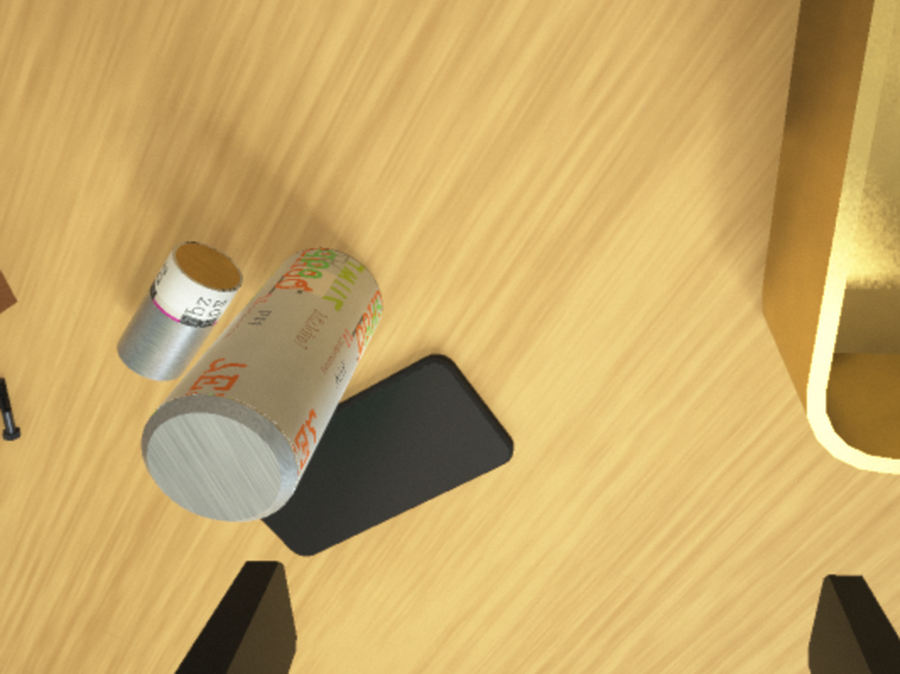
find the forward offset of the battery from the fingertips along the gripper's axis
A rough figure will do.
~232 millimetres.
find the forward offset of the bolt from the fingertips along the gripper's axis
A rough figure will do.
~263 millimetres.
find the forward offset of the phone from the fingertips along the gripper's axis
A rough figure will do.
~255 millimetres.
